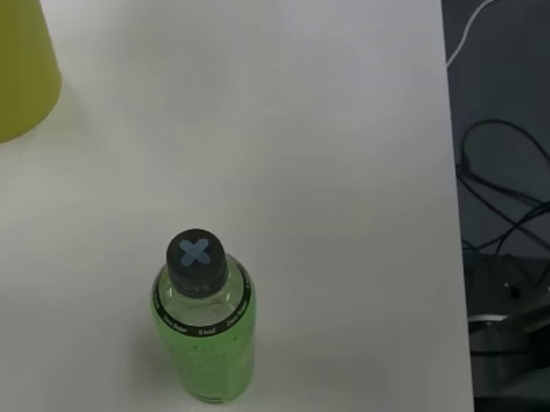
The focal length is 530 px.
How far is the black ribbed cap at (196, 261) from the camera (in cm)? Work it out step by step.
Actual size ≈ 3.5 cm
Opposite edges: (196, 230), (196, 297)
Size in the image = 297 - 230 = 67 px
Depth = focal length × actual size / size in the image = 530 × 3.5 / 67 = 27.7 cm
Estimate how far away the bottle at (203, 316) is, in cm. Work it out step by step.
Actual size ≈ 5.9 cm
Opposite edges: (153, 316), (254, 316)
Size in the image = 254 - 153 = 101 px
Depth = focal length × actual size / size in the image = 530 × 5.9 / 101 = 31.0 cm
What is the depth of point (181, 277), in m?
0.265
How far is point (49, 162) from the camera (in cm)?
55.4
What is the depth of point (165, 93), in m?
0.592
